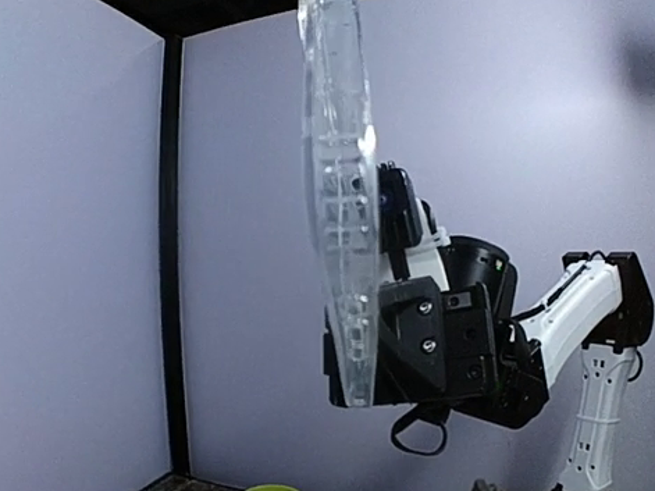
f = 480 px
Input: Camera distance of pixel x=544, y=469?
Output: Roughly 72cm.
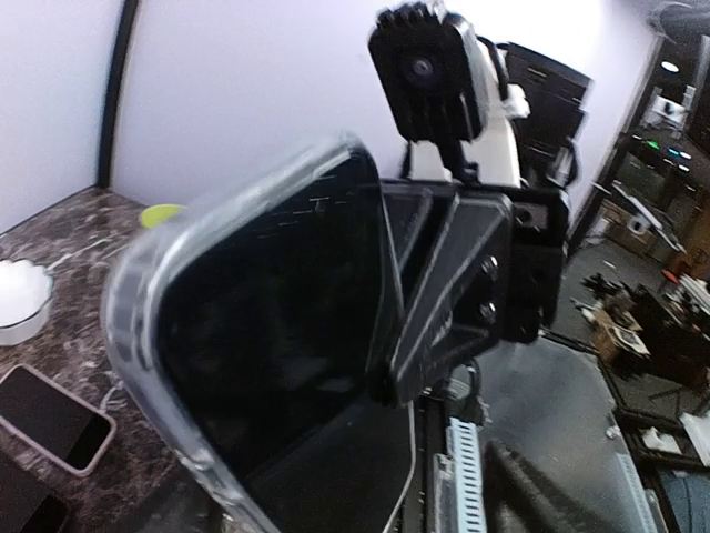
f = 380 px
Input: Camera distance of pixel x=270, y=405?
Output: Roughly 7cm.
